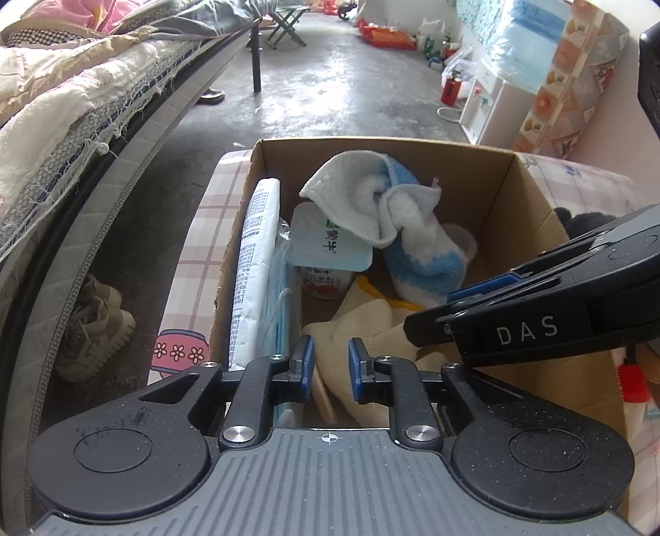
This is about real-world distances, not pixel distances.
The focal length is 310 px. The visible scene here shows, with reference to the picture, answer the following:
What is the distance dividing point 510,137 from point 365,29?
5.167 ft

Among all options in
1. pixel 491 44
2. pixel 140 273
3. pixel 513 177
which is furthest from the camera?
pixel 491 44

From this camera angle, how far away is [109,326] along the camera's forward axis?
1.837 ft

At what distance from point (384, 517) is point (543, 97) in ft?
3.52

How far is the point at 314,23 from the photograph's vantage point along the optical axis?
2.07 metres

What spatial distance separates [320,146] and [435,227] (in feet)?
0.35

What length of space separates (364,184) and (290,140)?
6.4cm

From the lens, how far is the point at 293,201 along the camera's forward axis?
25.3 cm

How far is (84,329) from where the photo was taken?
501mm

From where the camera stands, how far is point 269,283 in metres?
0.15

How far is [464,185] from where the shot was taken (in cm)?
24.5

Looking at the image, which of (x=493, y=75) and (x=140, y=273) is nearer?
(x=140, y=273)

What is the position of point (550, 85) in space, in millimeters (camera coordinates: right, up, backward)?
(654, 565, -625)

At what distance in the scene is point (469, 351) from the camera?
102 mm

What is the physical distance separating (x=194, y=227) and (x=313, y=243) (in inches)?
6.22

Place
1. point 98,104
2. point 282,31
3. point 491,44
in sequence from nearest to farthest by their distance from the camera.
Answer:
point 98,104, point 491,44, point 282,31

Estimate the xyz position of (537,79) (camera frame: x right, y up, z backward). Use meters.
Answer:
(0.694, 0.655, -0.721)

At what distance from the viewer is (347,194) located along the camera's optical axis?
215 millimetres

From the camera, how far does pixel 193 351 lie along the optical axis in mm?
234

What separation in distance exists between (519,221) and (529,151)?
2.813 ft

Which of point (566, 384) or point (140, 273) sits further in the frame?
point (140, 273)

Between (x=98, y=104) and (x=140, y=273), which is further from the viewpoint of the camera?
(x=140, y=273)

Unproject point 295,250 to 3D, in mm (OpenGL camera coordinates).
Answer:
(-26, 16, -220)
